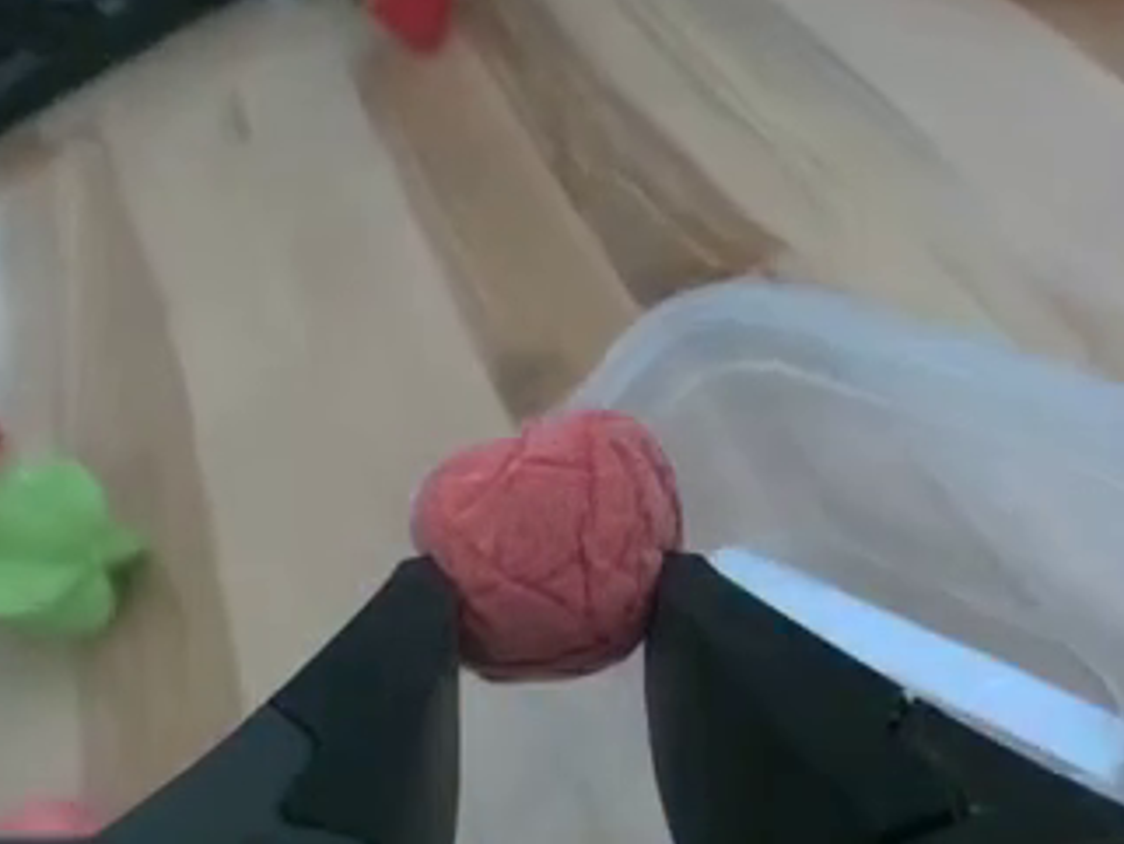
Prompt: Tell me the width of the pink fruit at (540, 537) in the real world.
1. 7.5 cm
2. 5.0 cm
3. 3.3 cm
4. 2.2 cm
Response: 4

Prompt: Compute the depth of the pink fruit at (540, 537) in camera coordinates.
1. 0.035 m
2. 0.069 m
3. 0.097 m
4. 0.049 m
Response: 3

